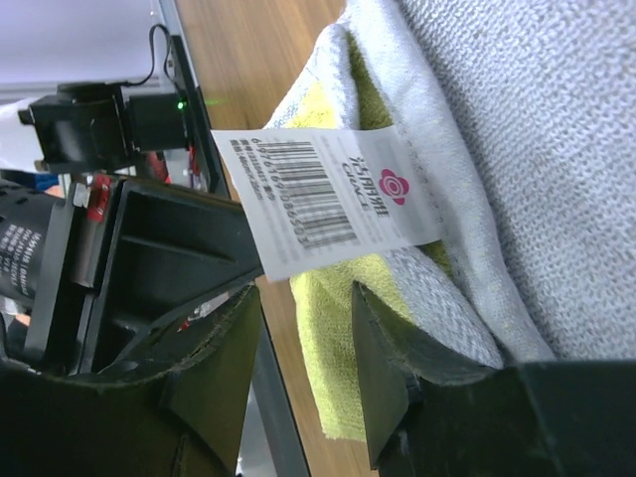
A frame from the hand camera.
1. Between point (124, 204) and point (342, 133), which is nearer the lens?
point (342, 133)
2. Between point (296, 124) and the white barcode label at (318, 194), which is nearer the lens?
the white barcode label at (318, 194)
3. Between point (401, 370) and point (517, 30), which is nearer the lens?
point (401, 370)
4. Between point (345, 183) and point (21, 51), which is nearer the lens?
point (345, 183)
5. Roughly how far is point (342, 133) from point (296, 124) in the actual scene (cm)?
around 5.7 cm
